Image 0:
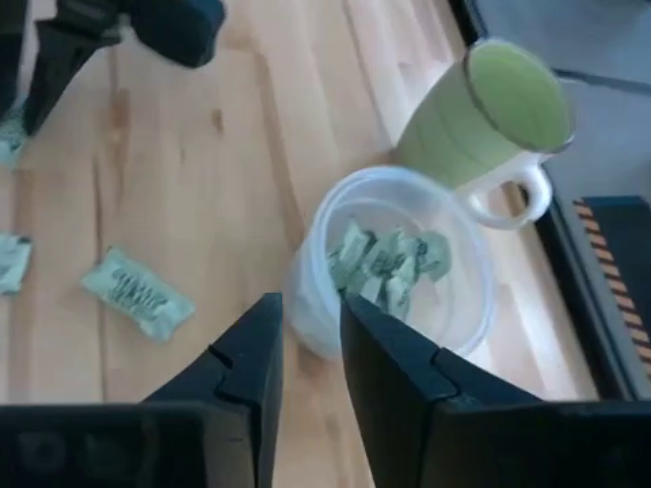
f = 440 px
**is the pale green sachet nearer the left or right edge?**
left

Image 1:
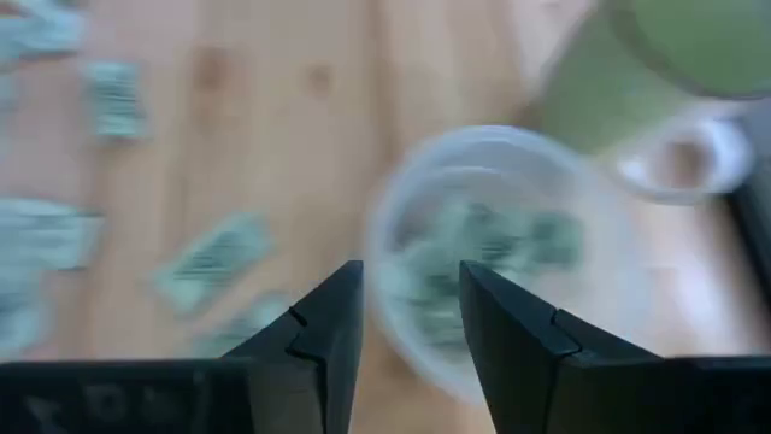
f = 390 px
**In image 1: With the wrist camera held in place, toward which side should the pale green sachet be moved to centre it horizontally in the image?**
right

